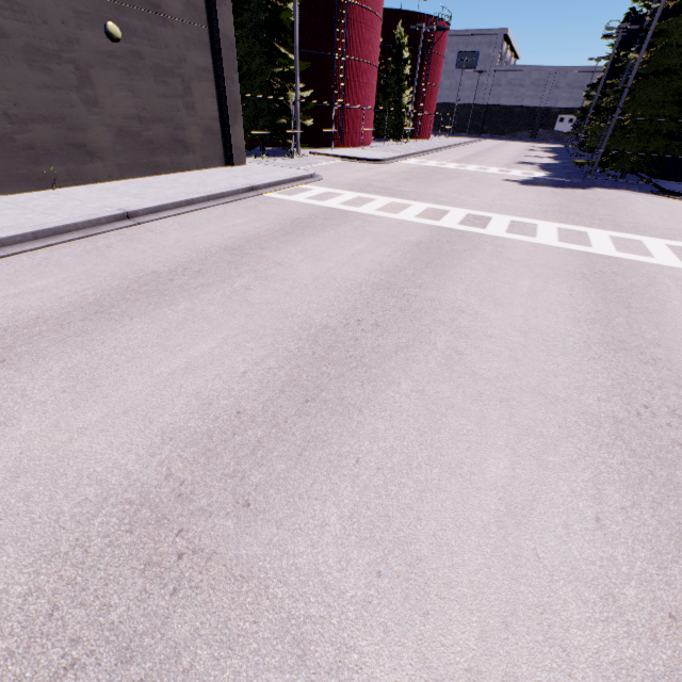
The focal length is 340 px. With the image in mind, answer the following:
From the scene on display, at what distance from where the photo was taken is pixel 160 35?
39.5 feet

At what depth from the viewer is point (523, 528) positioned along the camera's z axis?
9.05 ft

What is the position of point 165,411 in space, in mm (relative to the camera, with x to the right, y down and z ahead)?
(-1849, 748, 3598)

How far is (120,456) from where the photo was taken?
123 inches

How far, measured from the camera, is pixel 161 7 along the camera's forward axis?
11.8 metres

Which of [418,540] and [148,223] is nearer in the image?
[418,540]

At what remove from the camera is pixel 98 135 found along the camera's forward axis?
11273mm

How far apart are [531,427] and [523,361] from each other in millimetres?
1284

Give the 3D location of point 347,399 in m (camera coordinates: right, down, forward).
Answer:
(0.08, 0.66, 3.90)

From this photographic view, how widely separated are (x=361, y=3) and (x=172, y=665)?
3545 centimetres

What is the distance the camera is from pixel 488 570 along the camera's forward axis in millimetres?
2482

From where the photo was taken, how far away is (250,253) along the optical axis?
25.0 feet

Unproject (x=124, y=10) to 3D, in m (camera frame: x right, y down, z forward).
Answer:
(-6.93, -10.57, 10.89)

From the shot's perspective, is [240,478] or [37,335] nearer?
[240,478]

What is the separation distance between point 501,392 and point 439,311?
2008 millimetres

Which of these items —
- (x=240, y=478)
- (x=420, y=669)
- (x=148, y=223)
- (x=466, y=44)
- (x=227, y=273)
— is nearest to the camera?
(x=420, y=669)

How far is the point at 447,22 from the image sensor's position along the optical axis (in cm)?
4138

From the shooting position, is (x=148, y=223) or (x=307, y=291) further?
(x=148, y=223)

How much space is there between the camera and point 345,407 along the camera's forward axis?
12.4 feet

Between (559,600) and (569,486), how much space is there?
105cm

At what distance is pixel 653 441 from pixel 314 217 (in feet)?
30.4

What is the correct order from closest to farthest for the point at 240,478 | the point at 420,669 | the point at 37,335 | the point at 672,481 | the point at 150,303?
the point at 420,669
the point at 240,478
the point at 672,481
the point at 37,335
the point at 150,303

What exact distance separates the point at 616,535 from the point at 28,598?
14.0ft
